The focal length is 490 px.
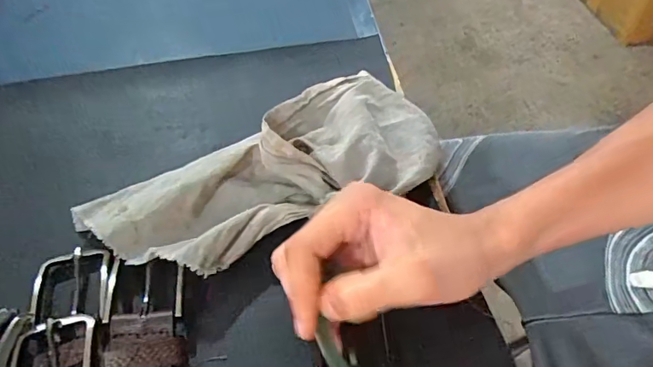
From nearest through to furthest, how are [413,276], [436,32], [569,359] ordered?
[413,276] → [569,359] → [436,32]

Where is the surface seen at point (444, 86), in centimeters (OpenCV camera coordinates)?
(37.7, -30.9, 156.2)

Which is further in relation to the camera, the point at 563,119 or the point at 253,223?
the point at 563,119

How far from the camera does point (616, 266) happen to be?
417 millimetres

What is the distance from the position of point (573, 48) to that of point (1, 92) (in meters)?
1.807

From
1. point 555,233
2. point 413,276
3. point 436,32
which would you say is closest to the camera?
point 413,276

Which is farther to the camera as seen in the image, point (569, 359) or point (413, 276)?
point (569, 359)

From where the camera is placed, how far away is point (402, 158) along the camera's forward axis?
1.057 ft

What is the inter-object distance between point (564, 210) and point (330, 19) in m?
0.582

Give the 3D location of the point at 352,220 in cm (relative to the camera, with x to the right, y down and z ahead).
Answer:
(1.3, 1.9, 24.5)

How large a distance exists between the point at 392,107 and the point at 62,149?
288mm

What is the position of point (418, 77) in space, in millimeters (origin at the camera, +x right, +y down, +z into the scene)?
(299, -343, 1578)

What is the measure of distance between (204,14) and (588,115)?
1.332 meters

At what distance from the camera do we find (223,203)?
327 mm

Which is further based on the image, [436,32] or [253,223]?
[436,32]

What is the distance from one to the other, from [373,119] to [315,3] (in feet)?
1.523

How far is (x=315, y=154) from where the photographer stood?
31.6cm

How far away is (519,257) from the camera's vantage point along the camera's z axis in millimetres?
267

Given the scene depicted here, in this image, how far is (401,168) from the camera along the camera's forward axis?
32.0 cm

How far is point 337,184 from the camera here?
0.317 metres

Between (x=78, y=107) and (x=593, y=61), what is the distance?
5.733ft

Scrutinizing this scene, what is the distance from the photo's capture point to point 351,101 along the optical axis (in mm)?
334

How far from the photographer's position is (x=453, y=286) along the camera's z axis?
234 millimetres
